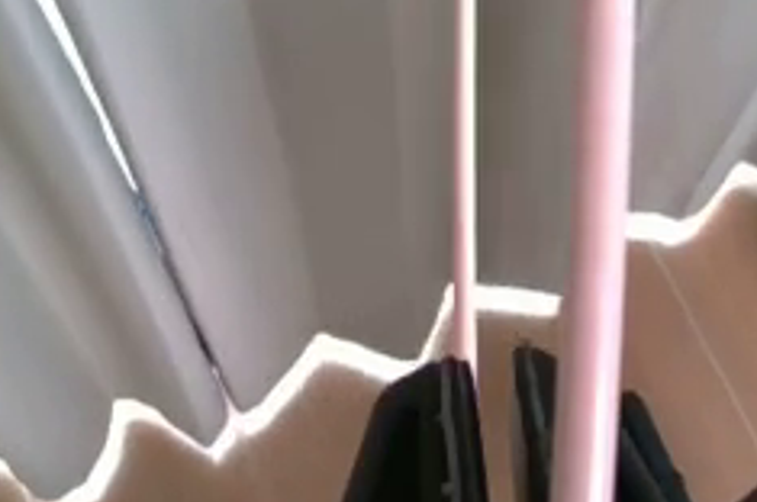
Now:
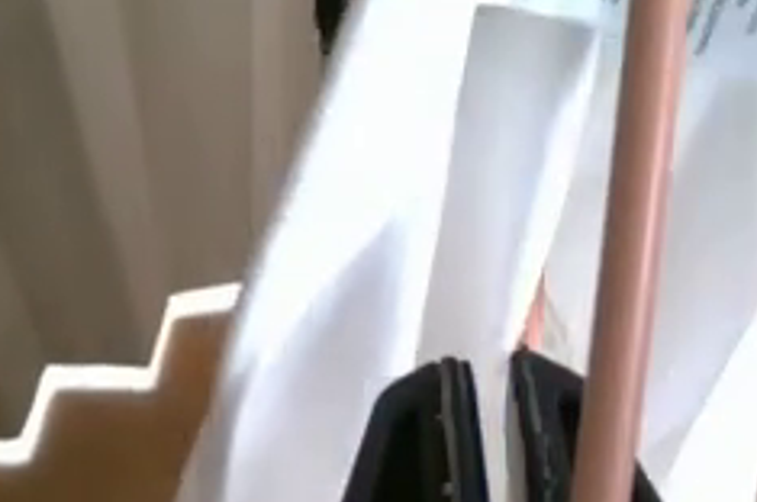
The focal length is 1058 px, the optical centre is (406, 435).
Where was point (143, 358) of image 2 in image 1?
[547, 289]
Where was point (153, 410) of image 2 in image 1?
hidden
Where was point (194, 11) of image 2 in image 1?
out of view
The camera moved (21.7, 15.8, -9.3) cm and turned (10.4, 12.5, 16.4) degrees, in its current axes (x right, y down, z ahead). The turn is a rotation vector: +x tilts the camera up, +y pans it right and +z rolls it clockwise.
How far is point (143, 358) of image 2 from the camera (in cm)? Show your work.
Same point in image 1: (547, 289)
Lens distortion: small
With the camera's turn undone = (547, 289) rotated by (-10.4, -12.5, -16.4) degrees = (298, 480)
Shift in x = 298 − 143 = 155 px
Pixels from centre = 298 − 406 = -108 px
Depth = (focal length × move right − pixels from centre × move ahead) / shift = (1058 × 21.7 − (-108) × (-9.3)) / 155 = (22958.6 − 1004.4) / 155 = 21954.2 / 155 = 141.6 cm
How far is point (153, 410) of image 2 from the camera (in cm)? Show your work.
Same point in image 1: hidden, so can't triangulate
Estimated depth ≈ 140.4 cm
